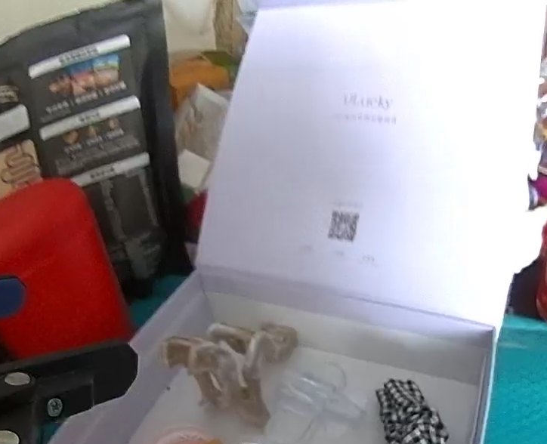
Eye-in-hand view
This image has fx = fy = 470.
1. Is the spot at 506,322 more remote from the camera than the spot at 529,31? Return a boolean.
True
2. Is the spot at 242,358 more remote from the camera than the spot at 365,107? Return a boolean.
False
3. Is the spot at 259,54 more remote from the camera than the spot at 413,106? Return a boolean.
True
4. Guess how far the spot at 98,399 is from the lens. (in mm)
Roughly 125 mm.
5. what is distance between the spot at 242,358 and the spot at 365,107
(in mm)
Roughly 182 mm.
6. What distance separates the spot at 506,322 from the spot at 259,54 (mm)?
Roughly 289 mm.
